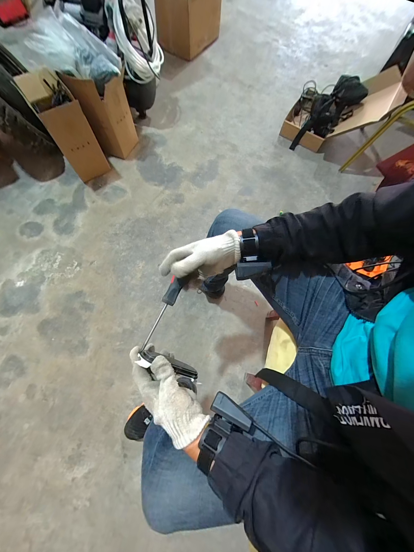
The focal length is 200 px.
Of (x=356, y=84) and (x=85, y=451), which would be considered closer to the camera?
(x=85, y=451)

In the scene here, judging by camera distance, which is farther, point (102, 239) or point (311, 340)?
point (102, 239)

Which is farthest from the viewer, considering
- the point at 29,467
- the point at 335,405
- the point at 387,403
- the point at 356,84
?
the point at 356,84

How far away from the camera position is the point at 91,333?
85.3cm

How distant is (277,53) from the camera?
140.1cm

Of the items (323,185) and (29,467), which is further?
(323,185)

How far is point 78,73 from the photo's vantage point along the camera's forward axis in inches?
34.94

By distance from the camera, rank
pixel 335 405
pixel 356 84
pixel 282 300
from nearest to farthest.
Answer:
pixel 335 405 → pixel 282 300 → pixel 356 84

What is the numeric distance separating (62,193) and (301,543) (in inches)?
57.17

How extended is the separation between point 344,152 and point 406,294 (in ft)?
4.216

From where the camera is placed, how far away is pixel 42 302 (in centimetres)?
88.9

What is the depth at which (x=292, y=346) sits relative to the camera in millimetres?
500

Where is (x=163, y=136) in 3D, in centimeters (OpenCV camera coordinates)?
(-27.7, -88.2, 128.3)

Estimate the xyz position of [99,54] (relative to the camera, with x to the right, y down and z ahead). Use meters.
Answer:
(-0.483, -0.990, 0.905)

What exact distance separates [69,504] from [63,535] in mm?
73

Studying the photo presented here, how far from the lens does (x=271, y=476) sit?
262 mm

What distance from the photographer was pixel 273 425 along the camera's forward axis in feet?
1.148

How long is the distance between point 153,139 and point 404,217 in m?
1.410

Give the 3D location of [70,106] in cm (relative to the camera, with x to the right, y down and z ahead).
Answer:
(-56.5, -70.1, 83.7)

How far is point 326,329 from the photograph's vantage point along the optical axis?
1.210ft

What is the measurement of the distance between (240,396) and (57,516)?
71.1 cm

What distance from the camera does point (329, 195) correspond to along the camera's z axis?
3.684 feet

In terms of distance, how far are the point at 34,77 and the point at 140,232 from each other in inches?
30.57
